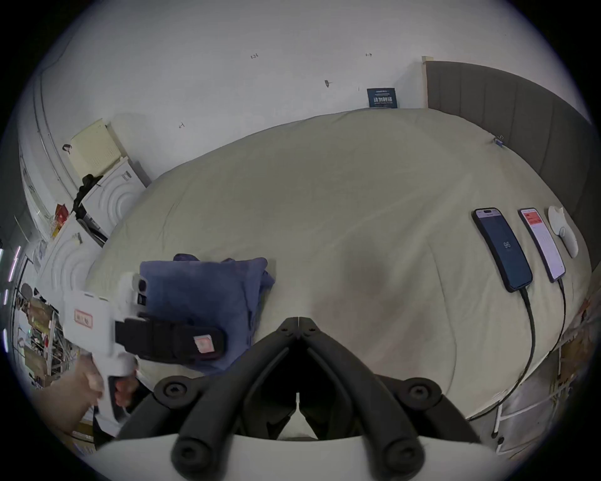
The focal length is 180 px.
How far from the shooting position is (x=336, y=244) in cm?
24.0

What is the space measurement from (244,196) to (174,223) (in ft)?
0.748

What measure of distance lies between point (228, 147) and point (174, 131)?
1.826 ft

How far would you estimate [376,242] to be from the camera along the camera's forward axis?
0.740 ft

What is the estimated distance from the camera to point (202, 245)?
31.1cm

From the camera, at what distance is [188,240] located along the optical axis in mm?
338

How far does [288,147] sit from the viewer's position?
529 millimetres

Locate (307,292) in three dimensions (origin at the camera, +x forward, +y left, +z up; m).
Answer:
(0.209, -0.008, -0.062)

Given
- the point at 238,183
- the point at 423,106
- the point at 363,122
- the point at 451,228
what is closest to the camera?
the point at 451,228

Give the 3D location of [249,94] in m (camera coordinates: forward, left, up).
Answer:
(0.773, 0.300, 0.849)

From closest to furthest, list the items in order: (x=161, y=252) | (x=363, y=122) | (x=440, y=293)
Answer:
(x=440, y=293)
(x=161, y=252)
(x=363, y=122)

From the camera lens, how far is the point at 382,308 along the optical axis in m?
0.173

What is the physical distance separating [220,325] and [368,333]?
0.170m

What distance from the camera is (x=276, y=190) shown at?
363mm

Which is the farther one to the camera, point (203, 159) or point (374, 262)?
point (203, 159)

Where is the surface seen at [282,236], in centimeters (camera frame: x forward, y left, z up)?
(27.5, 2.8, 0.6)

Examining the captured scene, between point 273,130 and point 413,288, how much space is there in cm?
93.1

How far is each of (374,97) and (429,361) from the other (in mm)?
1177

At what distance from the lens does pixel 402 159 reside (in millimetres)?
329

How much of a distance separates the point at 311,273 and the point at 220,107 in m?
1.160

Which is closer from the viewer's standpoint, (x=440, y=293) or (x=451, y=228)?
(x=440, y=293)

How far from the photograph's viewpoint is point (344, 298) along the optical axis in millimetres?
192

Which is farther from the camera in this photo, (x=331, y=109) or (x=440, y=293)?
(x=331, y=109)
